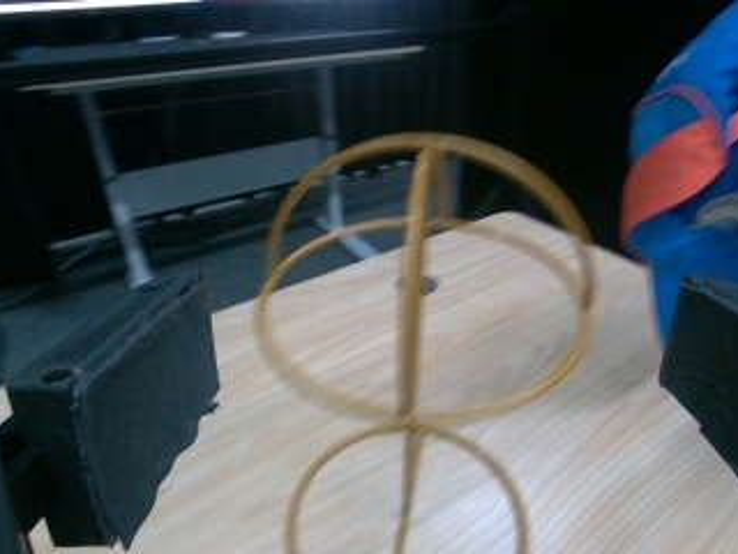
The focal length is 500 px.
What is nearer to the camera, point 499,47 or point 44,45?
point 44,45

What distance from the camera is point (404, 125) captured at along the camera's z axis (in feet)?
8.567

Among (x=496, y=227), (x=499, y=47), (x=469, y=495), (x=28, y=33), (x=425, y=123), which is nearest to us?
(x=469, y=495)

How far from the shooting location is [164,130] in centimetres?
184.8

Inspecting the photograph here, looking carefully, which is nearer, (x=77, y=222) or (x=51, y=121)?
(x=51, y=121)

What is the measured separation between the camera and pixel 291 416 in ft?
1.390

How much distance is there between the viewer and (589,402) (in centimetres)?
42.2

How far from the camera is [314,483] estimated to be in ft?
1.202

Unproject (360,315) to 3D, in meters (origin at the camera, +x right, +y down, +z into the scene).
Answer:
(-0.008, 0.041, 0.546)

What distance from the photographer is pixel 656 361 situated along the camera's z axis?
46.4cm

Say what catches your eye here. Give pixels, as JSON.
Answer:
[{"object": "stand", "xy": [423, 347]}]

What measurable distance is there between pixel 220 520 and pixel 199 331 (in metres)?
0.307

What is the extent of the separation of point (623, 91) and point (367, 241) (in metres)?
1.035

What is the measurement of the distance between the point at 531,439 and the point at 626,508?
0.080 metres

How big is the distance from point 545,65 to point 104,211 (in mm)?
1636

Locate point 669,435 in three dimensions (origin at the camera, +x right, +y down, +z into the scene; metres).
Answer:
(0.242, 0.127, 0.388)

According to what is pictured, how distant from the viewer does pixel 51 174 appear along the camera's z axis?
1.769 metres

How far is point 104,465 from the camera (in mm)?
66
